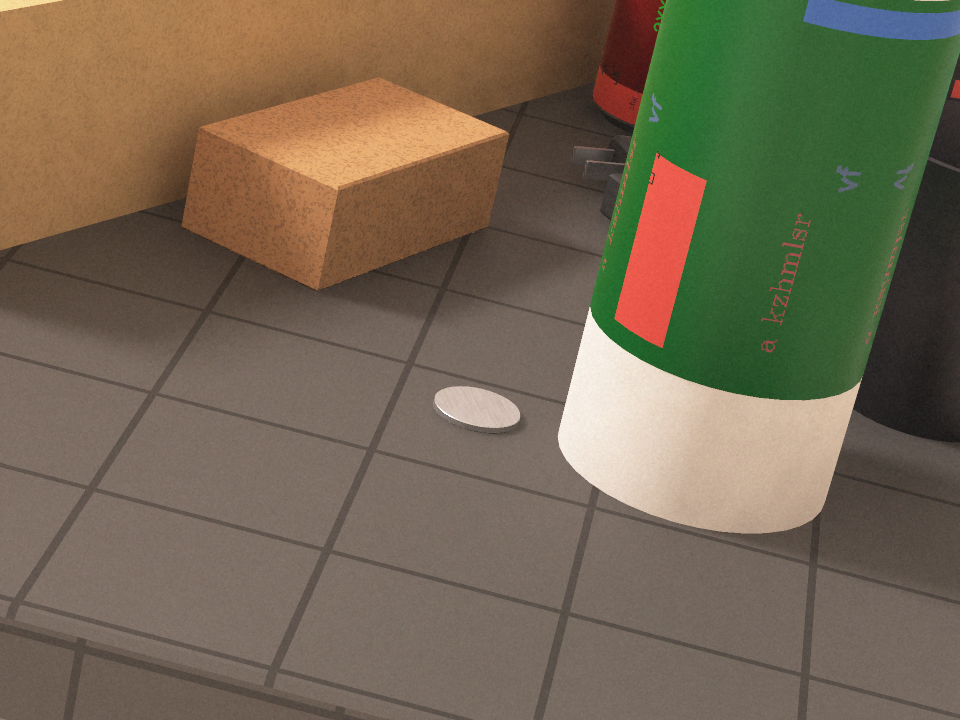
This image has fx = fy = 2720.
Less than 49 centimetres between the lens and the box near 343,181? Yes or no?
no
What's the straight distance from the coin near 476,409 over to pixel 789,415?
roughly 9.2 centimetres
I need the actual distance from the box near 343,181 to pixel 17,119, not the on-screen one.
roughly 9.6 centimetres
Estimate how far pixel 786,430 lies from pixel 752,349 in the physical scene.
roughly 2.7 centimetres
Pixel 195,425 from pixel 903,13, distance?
roughly 21.0 centimetres
